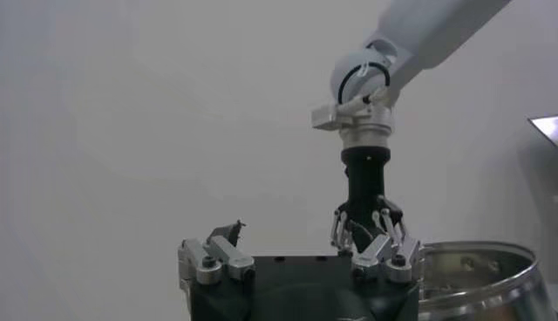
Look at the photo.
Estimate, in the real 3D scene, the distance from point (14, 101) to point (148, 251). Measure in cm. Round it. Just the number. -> 43
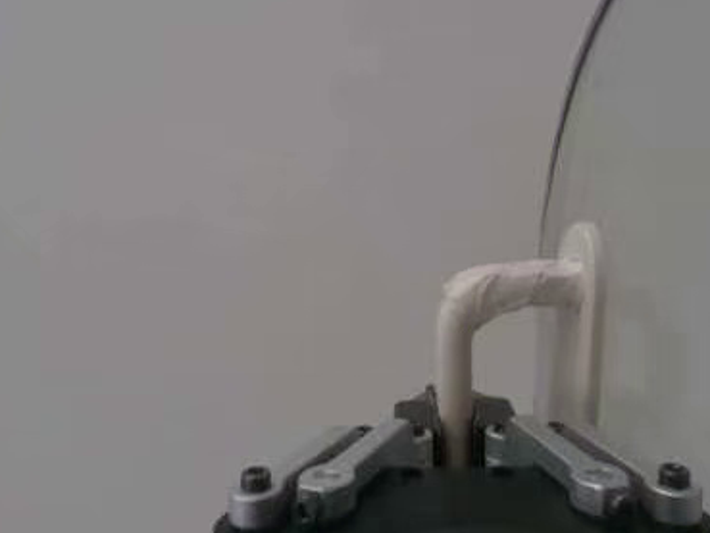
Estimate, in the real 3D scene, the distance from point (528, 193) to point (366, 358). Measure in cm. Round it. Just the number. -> 20
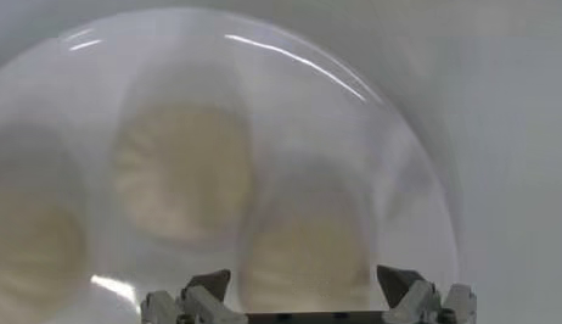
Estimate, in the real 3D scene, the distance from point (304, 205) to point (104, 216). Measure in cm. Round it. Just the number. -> 12
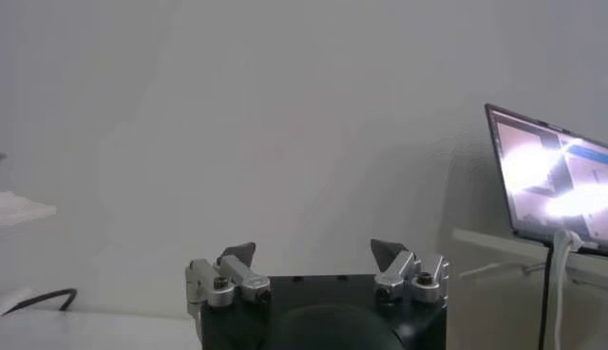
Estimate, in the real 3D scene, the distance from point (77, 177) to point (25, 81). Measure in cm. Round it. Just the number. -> 16
